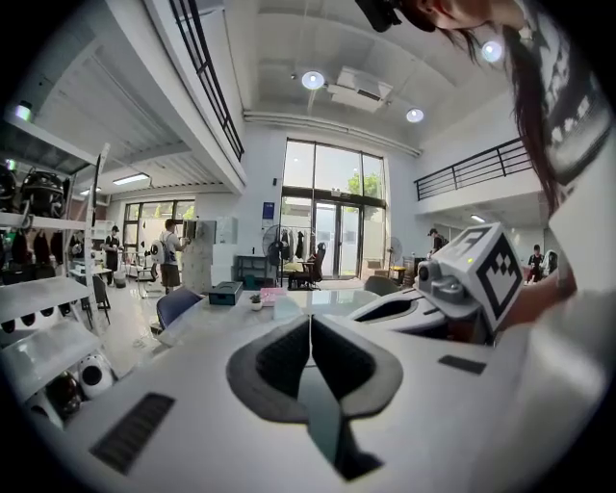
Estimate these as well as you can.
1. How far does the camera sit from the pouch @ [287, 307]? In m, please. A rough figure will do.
Roughly 0.63 m from the viewpoint.
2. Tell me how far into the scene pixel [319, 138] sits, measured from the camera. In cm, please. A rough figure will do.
Its depth is about 376 cm.
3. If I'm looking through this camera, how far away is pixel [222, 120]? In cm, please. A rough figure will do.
Around 202 cm.
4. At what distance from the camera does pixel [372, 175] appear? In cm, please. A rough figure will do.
429 cm, roughly.
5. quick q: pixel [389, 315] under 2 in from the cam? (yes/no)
no
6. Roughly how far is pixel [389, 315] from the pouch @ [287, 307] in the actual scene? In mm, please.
The distance is about 562 mm.
